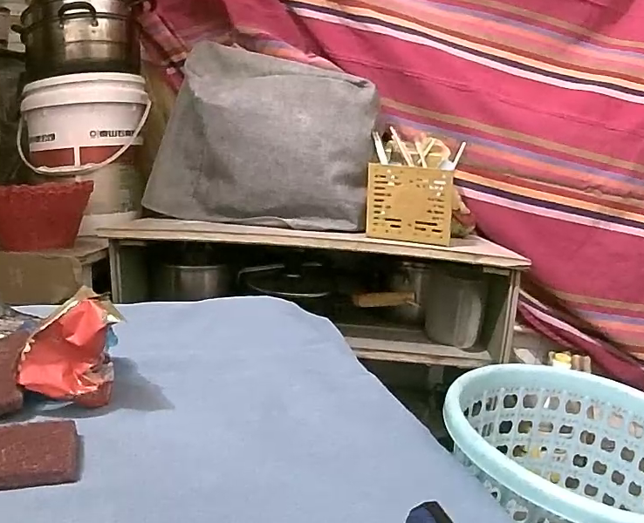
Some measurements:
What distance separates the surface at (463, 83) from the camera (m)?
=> 1.205 m
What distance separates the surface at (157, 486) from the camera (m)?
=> 0.267 m
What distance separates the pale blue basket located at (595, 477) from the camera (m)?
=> 0.442 m
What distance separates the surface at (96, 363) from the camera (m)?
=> 0.350 m
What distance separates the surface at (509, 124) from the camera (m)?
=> 1.215 m
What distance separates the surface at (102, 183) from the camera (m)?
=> 1.108 m
